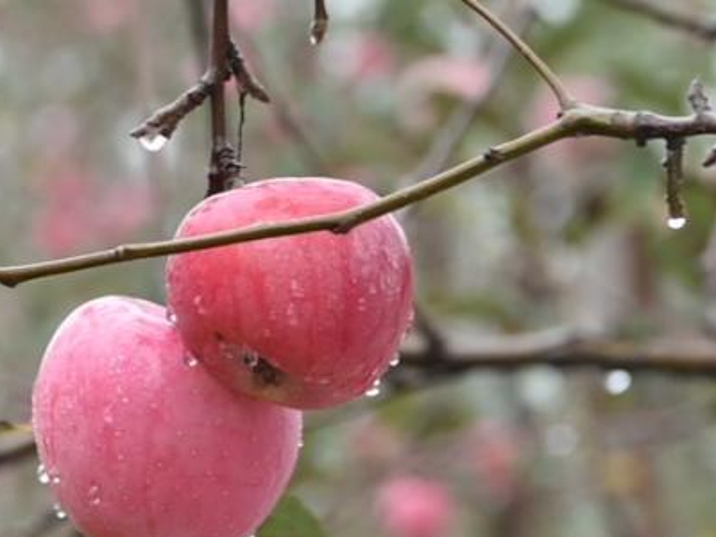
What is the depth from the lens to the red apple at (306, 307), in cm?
119.5
